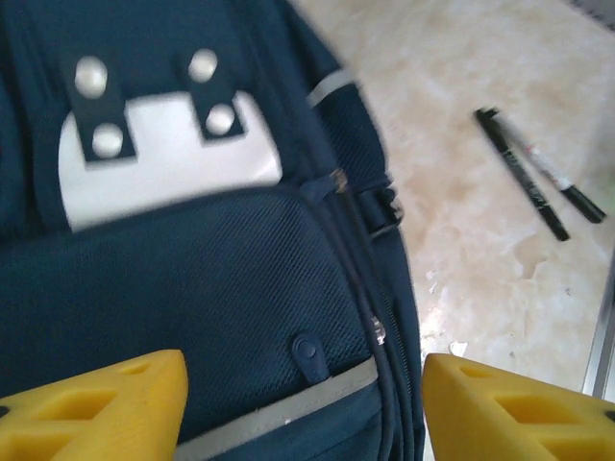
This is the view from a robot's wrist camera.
lens-to-backpack at <192, 270> distance - 17.8 cm
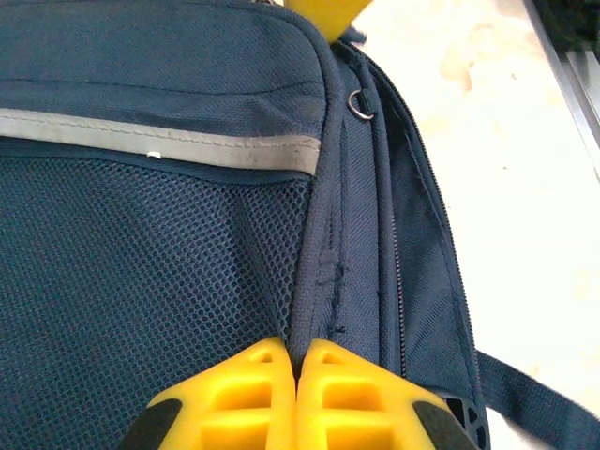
lens-to-spot at <322, 91> distance - 10.1 cm
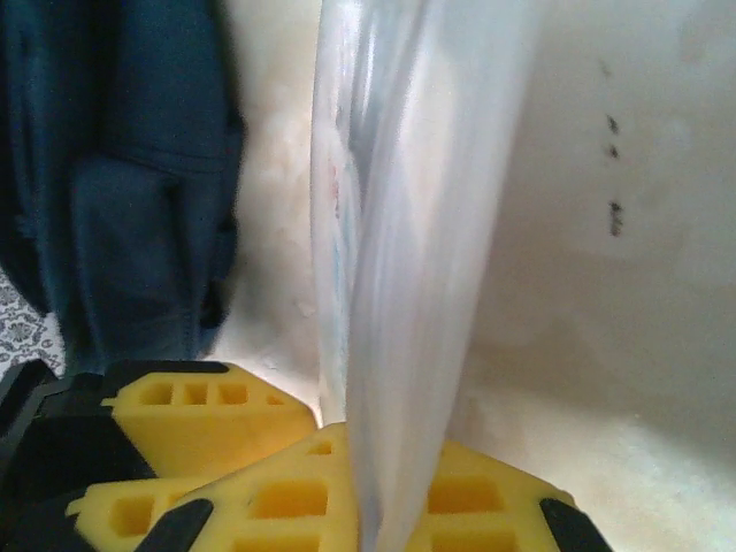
lens-to-spot at <86, 262> distance - 16.1 cm
